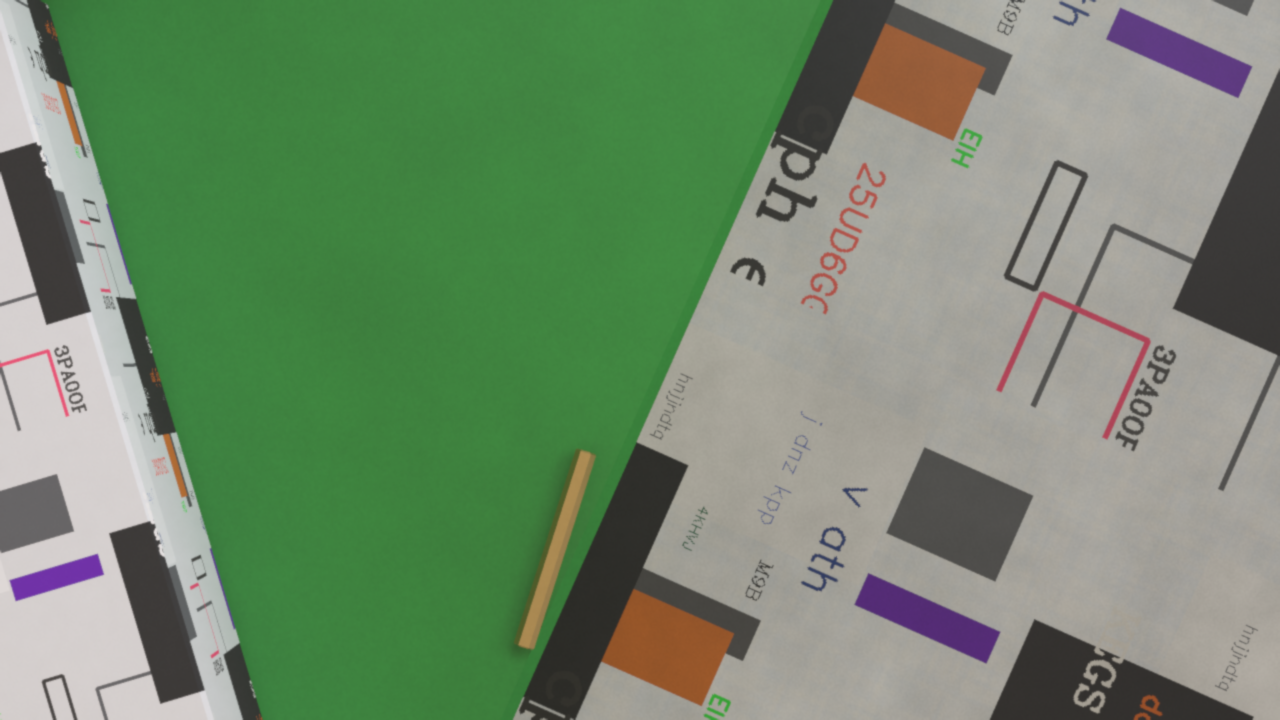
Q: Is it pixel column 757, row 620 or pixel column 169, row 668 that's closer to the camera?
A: pixel column 169, row 668
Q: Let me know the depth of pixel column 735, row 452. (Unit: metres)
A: 1.33 meters
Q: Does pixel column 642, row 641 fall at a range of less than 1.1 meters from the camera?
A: nope
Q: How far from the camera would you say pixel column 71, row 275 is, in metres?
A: 0.55 meters
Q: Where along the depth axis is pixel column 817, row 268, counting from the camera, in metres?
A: 1.33 meters
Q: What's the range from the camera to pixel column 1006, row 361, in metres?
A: 1.33 meters
